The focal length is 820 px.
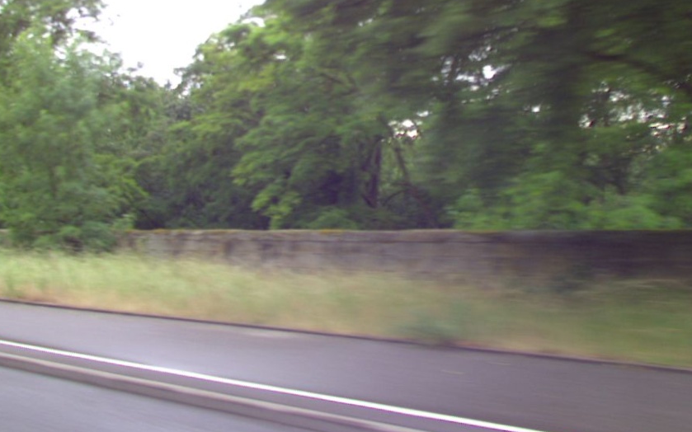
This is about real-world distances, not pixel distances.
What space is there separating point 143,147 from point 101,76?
2682cm

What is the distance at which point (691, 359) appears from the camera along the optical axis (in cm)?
747

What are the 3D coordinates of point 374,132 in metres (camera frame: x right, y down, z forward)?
(0.86, -2.62, 26.58)

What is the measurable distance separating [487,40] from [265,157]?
17982 millimetres

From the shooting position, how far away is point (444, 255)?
14.4 meters

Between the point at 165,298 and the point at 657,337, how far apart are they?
7.26 metres

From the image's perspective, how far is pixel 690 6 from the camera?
29.4 feet

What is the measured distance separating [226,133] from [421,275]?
16.8m

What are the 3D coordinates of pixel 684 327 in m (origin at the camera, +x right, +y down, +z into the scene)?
(3.28, 1.05, 8.28)

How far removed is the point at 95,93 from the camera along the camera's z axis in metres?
20.6

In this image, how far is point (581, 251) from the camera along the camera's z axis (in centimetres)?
1299

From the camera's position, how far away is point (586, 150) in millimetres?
12824

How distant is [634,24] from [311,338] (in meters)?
5.37

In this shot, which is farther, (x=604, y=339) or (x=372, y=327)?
(x=372, y=327)

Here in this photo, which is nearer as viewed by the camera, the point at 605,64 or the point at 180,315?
the point at 605,64

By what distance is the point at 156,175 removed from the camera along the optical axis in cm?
4028

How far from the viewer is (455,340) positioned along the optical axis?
8.45 m

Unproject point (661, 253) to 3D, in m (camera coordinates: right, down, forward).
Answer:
(4.55, 0.53, 12.33)

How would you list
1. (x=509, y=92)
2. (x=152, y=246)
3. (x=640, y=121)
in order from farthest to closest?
(x=152, y=246) → (x=640, y=121) → (x=509, y=92)

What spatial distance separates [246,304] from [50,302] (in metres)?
4.10

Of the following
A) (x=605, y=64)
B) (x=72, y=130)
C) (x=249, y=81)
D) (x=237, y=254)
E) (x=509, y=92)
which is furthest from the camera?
(x=249, y=81)

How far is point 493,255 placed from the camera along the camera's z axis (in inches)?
548

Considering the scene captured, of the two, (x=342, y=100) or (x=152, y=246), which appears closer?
(x=152, y=246)
